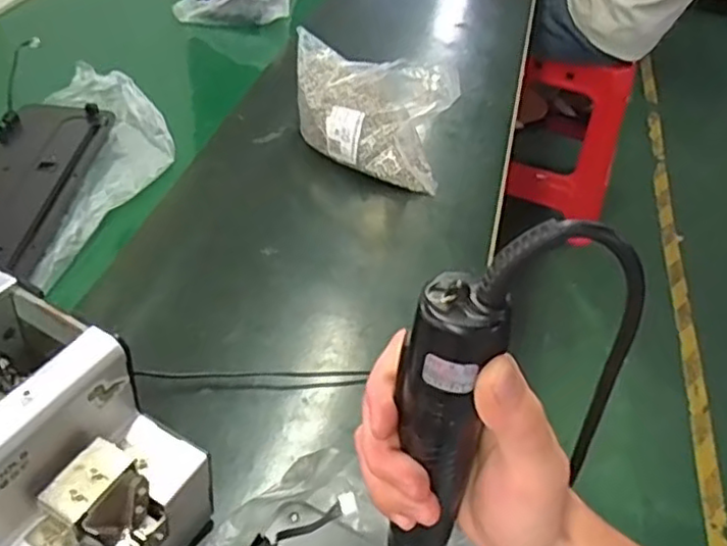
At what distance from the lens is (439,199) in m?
0.75

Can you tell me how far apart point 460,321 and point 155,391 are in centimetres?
34.0

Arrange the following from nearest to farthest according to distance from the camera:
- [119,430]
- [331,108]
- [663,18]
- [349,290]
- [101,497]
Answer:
[101,497]
[119,430]
[349,290]
[331,108]
[663,18]

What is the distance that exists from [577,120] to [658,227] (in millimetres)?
346

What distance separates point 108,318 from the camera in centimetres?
56.5

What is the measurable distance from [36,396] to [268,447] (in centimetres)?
19.6

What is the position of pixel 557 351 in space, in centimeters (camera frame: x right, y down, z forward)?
(43.1, 17.5, 154.5)

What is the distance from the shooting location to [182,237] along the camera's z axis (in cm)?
66.4

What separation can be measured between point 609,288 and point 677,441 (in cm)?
36.2

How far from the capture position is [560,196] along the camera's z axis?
170.6cm

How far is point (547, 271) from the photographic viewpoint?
1655 mm

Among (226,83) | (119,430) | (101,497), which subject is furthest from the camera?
(226,83)

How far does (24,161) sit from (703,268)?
172.5 centimetres

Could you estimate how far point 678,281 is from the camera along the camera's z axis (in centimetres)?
170.4

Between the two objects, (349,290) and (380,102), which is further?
(380,102)

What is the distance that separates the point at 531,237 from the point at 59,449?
28.6 centimetres

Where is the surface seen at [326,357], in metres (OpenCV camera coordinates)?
(-0.030, 0.069, 0.567)

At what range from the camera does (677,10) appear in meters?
1.47

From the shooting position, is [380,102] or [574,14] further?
[574,14]

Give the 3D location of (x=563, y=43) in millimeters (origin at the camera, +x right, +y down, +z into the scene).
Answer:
(439, -504, 1533)

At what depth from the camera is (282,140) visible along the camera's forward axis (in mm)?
807

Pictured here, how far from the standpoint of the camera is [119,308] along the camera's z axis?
578mm

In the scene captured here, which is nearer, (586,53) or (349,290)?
(349,290)
